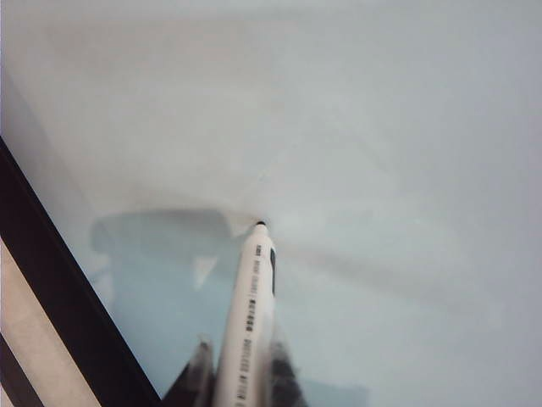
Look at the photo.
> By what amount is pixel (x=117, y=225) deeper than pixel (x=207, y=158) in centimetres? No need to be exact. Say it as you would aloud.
six centimetres
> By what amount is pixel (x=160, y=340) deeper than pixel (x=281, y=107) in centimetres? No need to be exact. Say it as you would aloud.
eleven centimetres
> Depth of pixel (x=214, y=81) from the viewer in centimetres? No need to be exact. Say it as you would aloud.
eighteen centimetres
